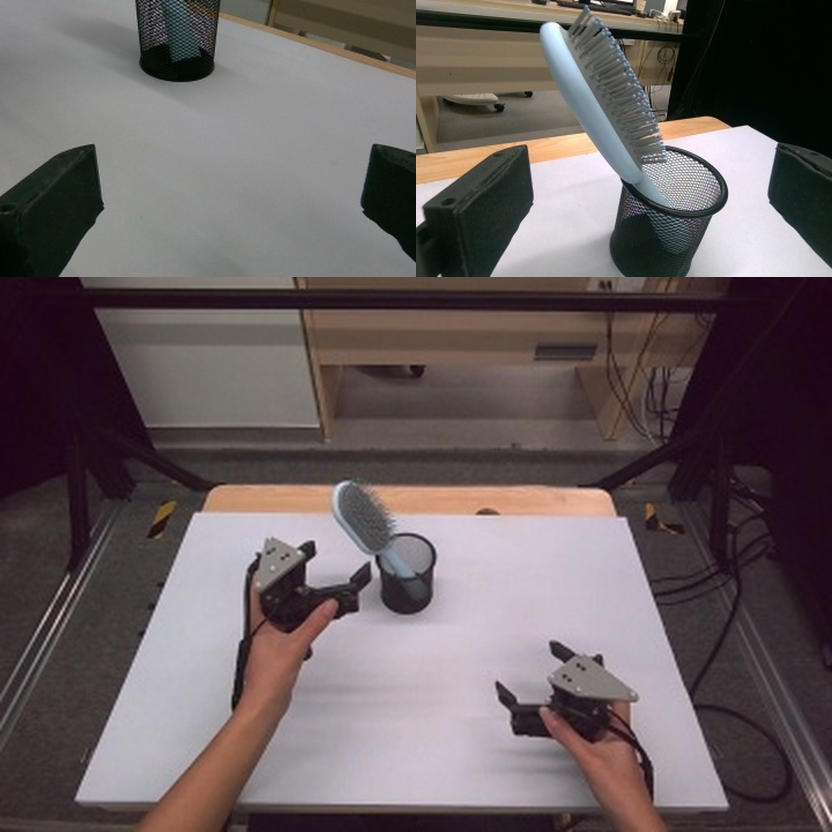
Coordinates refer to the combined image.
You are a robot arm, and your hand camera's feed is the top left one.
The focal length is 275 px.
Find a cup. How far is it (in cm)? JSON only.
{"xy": [178, 28], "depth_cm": 25.0}
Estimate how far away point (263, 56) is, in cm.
35.4
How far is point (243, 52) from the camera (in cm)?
35.5
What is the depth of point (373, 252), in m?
0.156
